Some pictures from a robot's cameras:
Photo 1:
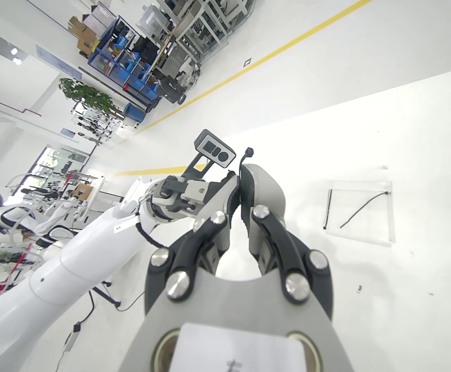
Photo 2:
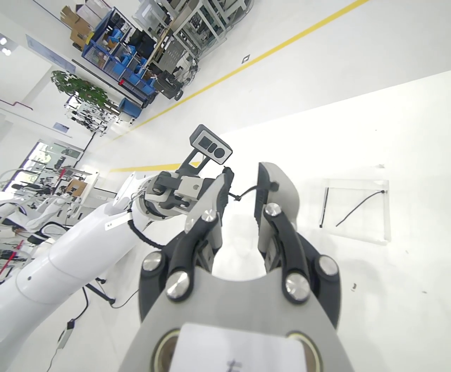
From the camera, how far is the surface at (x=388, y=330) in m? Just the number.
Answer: 0.21
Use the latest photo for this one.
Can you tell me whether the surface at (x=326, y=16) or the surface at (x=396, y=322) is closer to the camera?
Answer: surface at (x=396, y=322)
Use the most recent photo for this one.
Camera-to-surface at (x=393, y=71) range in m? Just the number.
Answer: 1.05
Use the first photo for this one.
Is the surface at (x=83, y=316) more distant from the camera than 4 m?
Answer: no
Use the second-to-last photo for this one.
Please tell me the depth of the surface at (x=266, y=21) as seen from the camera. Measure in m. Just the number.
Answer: 2.45
